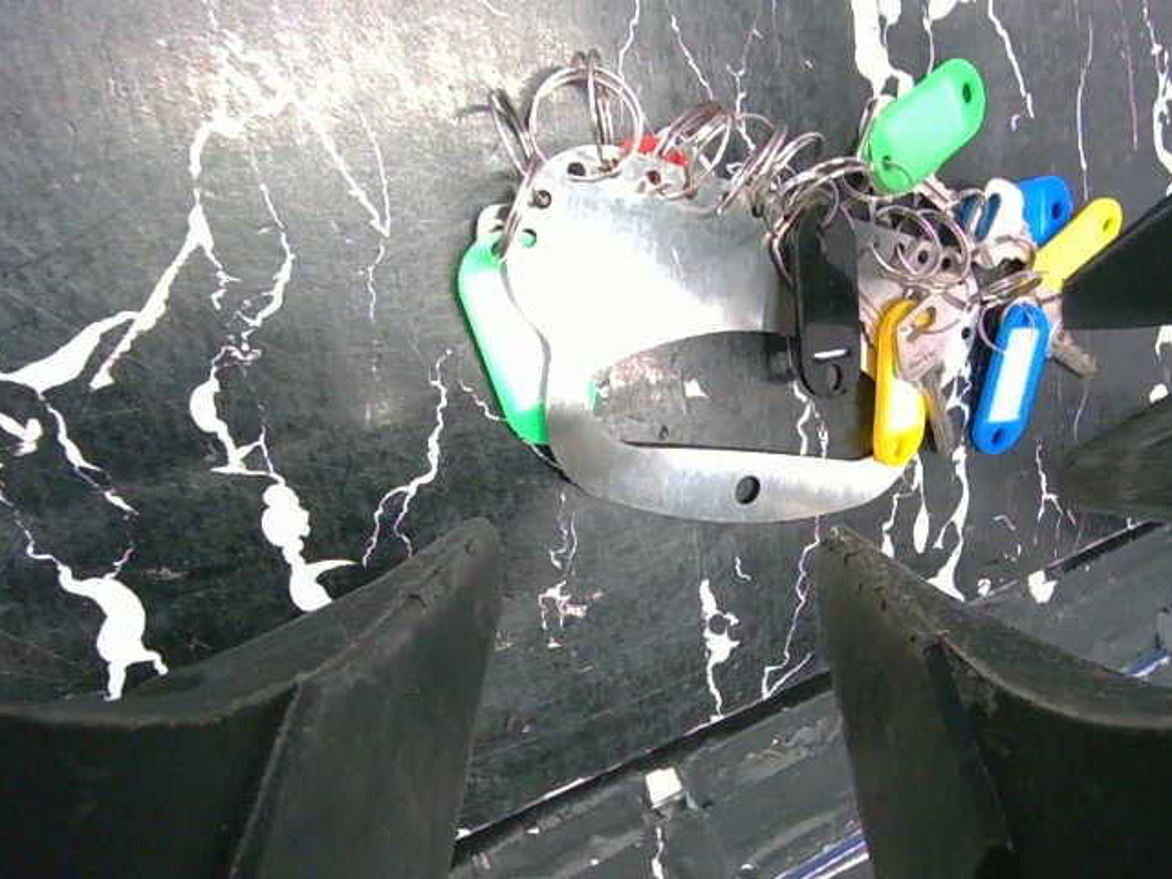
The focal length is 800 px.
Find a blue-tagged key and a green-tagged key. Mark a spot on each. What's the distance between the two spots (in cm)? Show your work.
Blue-tagged key: at (1004, 407), depth ≈ 25.1 cm
Green-tagged key: at (927, 123), depth ≈ 21.3 cm
Gap across the image ≈ 8.3 cm
Depth gap = 25.1 − 21.3 = 3.8 cm
Distance = √(gap across the image² + depth gap²) = √(8.3² + 3.8²) = 9.1 cm
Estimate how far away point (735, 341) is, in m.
0.203
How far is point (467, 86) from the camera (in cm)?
15.8
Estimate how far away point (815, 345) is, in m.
0.198
